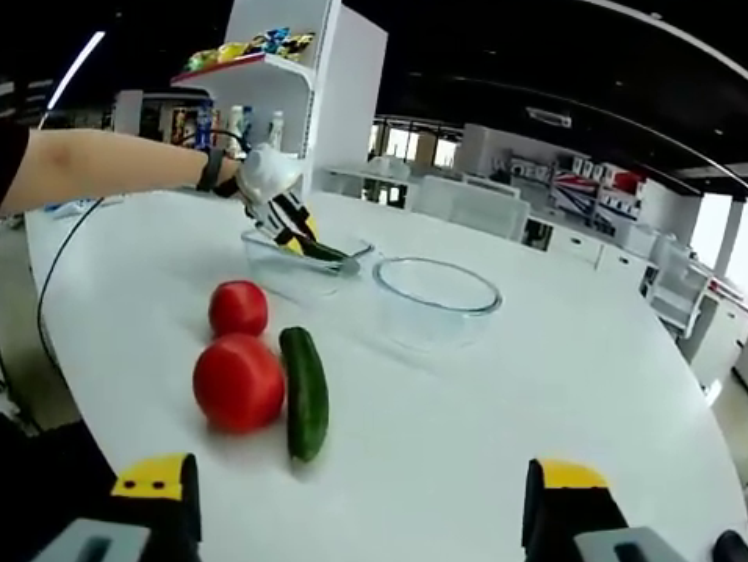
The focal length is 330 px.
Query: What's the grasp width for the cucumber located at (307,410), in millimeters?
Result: A grasp on the cucumber located at (307,410) requires a jaw opening of about 32 millimeters.
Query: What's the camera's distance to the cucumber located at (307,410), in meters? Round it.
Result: Along the camera's viewing axis, the cucumber located at (307,410) is 0.24 meters out.
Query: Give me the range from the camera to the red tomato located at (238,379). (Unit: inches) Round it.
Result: The red tomato located at (238,379) is at a depth of 9 inches.
